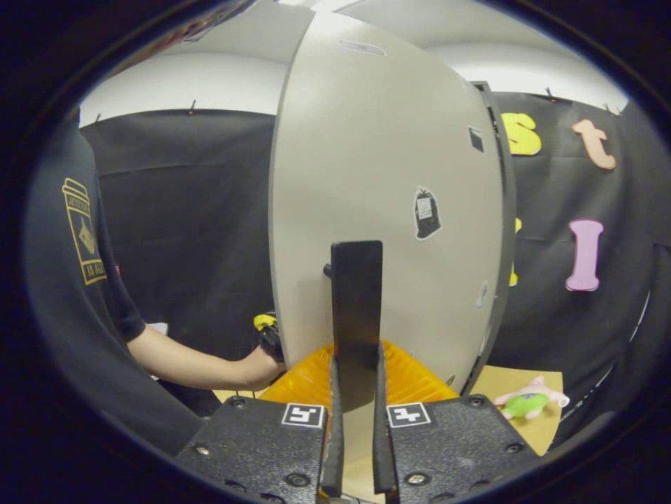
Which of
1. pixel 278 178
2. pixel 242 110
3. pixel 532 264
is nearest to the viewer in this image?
pixel 278 178

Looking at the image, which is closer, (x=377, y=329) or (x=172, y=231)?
(x=377, y=329)

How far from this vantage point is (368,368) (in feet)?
0.388

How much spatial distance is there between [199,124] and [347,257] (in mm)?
1380

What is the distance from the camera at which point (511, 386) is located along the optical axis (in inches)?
15.74

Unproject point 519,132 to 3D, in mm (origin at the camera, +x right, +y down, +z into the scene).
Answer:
(712, -554, 537)

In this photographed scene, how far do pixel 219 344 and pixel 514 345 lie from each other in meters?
1.345

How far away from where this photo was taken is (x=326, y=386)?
0.090m

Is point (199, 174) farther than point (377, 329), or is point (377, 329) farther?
point (199, 174)

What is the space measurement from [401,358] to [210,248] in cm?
98.3

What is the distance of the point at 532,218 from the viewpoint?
585 mm

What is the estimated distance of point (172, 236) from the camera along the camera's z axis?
895 mm

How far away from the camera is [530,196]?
0.578 meters

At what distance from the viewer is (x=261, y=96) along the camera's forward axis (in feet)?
2.790

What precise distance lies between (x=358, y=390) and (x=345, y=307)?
66 mm

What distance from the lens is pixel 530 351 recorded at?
0.566 m

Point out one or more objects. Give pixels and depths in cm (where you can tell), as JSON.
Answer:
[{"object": "dark sleeve", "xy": [119, 306]}, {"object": "pale grey cabinet door", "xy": [381, 210]}, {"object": "flat black door handle", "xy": [357, 307], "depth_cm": 11.6}, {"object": "bare forearm", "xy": [200, 364]}]

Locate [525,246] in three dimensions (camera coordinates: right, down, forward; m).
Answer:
(0.701, -0.028, 0.612)
